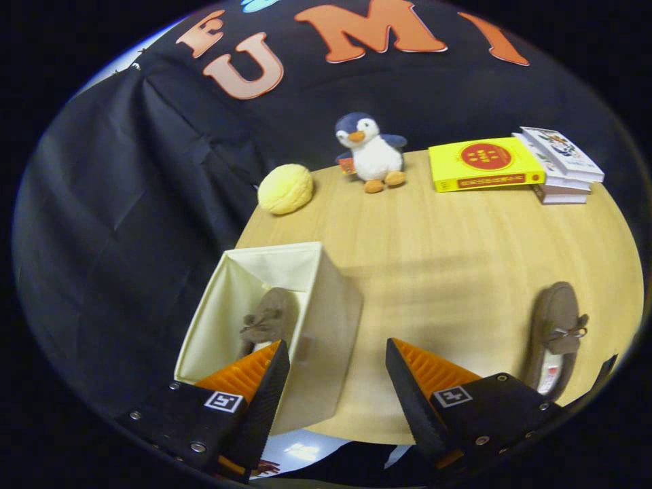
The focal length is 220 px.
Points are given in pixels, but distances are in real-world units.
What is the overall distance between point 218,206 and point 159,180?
1.130 feet

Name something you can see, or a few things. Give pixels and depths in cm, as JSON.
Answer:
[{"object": "yellow round plush", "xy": [285, 188], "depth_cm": 56.7}, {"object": "yellow book", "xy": [484, 164], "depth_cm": 36.8}, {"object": "penguin plush", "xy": [370, 153], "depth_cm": 47.7}, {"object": "wooden table", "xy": [456, 257], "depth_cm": 33.9}, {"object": "cream fabric storage box", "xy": [326, 318], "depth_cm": 24.3}]

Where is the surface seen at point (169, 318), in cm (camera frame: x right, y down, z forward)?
(-63.0, 32.7, 68.3)

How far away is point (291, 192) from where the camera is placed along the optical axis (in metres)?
0.57

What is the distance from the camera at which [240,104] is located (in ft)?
2.20

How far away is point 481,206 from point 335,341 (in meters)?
0.40

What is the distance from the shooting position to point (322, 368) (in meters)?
0.23

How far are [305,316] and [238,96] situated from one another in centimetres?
91.3

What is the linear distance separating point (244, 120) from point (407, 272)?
90.0cm

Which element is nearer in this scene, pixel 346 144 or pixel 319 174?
pixel 346 144

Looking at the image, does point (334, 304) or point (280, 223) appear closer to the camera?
point (334, 304)

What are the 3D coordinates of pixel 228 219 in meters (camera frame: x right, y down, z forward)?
(-0.495, -0.148, 1.054)

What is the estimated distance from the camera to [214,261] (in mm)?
995

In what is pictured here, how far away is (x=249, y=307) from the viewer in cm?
39.0

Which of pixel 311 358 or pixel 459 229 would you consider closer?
pixel 311 358

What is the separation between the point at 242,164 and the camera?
0.97 m

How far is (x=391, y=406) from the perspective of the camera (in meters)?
0.23

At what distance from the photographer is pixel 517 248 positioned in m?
0.28
